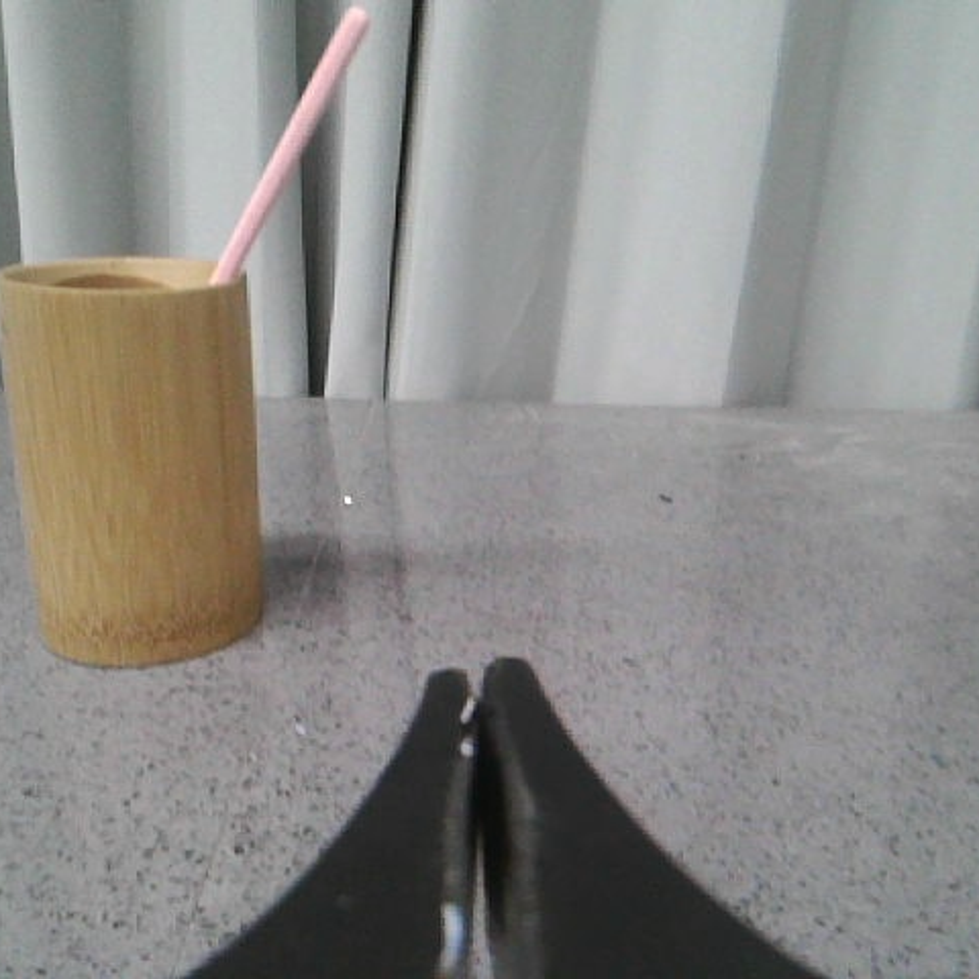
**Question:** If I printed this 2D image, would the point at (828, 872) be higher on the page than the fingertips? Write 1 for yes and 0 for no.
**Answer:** 0

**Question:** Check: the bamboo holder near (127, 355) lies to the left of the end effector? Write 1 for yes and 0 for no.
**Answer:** 1

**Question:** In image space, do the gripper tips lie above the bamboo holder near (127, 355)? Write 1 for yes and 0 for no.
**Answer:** 0

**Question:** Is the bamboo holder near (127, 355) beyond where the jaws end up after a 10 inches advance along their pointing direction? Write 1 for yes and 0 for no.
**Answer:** 0

